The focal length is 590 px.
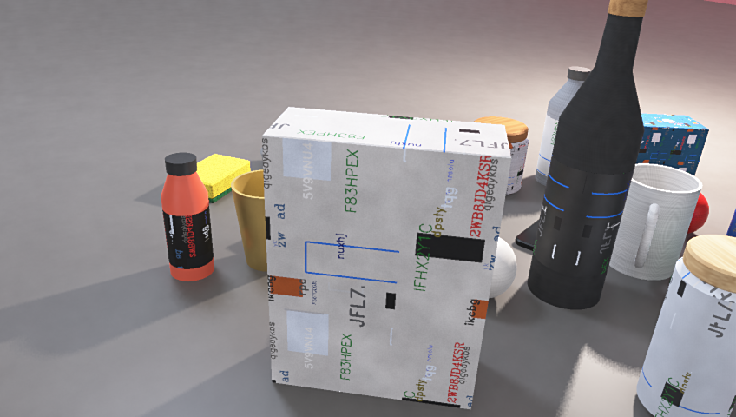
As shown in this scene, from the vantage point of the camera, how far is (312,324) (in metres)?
0.455

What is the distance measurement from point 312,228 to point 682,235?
17.36 inches

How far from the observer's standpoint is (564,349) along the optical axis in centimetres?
54.2

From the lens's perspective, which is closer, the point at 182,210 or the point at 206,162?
the point at 182,210

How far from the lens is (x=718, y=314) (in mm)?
406

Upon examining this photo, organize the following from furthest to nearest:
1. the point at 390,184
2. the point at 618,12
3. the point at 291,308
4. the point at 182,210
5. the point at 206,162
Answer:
the point at 206,162, the point at 182,210, the point at 618,12, the point at 291,308, the point at 390,184

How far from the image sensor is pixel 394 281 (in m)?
0.427

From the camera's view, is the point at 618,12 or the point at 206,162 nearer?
the point at 618,12

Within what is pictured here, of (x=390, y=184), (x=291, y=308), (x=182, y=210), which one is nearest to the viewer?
(x=390, y=184)

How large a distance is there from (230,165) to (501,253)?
0.422 metres

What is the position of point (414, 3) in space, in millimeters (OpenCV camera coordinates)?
(212, -932, 2674)

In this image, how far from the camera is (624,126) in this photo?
51.6 cm

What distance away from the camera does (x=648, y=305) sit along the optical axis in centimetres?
61.1

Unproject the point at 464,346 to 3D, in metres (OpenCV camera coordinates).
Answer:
(0.073, 0.104, 0.443)

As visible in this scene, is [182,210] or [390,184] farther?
[182,210]

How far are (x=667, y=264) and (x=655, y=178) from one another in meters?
0.102

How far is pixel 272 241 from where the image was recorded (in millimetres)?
426

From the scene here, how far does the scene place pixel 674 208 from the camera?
615mm

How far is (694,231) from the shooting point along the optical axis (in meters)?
0.742

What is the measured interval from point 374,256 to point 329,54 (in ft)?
4.297

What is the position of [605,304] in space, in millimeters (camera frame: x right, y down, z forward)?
(247, 100, 609)

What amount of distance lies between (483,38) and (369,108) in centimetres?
92.7

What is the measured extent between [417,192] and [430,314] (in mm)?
99
